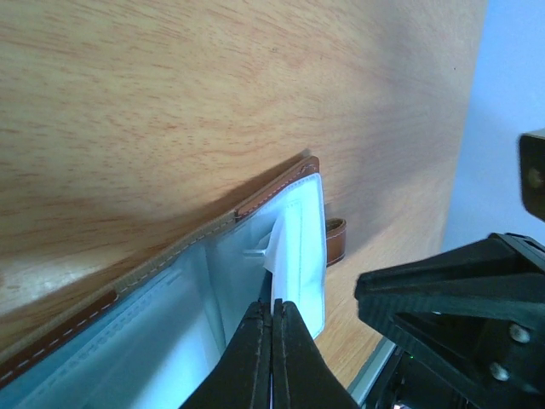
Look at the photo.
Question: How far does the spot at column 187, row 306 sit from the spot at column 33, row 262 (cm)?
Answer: 4.4

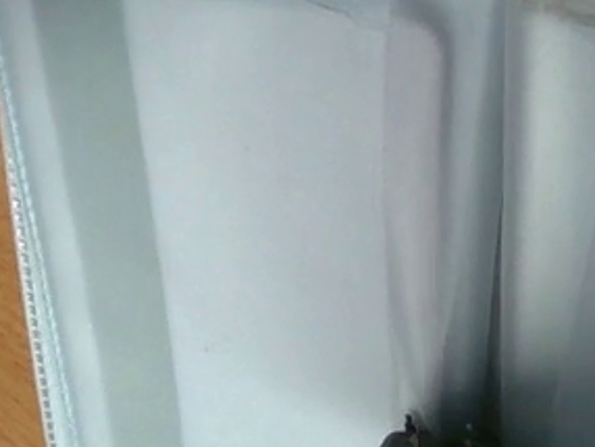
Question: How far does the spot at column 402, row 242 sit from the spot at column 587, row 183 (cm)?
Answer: 2.1

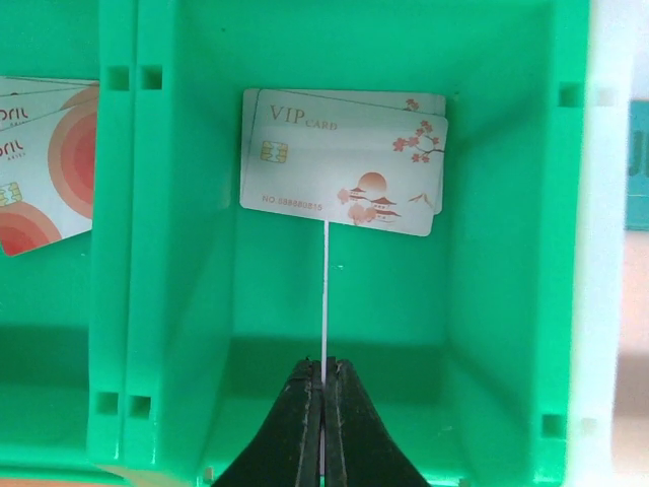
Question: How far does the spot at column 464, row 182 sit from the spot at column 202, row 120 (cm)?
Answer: 10.5

